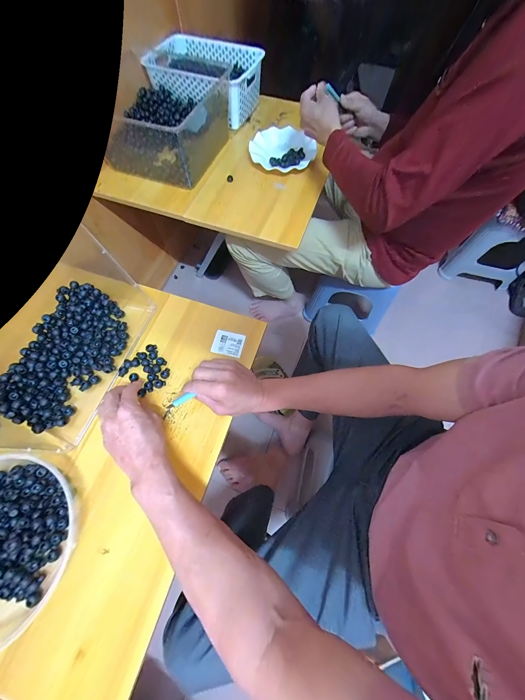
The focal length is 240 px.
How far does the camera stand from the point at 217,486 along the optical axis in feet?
2.68

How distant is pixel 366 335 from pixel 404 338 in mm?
855

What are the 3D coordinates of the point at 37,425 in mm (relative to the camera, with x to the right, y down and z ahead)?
(-366, 123, 394)

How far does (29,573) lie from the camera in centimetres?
33.1

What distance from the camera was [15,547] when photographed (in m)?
0.33

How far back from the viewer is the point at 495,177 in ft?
1.46

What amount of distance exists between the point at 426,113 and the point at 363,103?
26.0cm

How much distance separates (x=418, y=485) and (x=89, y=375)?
0.56 meters

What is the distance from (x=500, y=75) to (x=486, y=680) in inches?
25.19

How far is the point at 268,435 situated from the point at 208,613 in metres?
0.59

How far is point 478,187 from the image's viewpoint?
1.517 feet

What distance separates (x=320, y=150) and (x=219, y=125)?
333 millimetres

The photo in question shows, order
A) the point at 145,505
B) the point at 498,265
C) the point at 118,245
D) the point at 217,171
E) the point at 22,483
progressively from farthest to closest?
the point at 498,265
the point at 118,245
the point at 217,171
the point at 22,483
the point at 145,505

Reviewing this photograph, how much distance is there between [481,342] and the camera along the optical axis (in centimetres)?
117.6

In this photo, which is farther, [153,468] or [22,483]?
[22,483]

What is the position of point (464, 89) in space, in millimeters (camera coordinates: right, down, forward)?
(293, -379, 352)

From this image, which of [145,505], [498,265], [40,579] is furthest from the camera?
[498,265]

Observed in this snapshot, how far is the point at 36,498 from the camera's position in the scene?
0.36 meters

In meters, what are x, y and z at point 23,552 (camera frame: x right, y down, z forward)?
(-0.329, 0.279, 0.334)

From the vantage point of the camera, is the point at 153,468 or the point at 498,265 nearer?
the point at 153,468

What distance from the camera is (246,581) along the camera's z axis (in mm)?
258

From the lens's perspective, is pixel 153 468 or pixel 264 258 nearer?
pixel 153 468

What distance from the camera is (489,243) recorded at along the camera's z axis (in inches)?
37.72
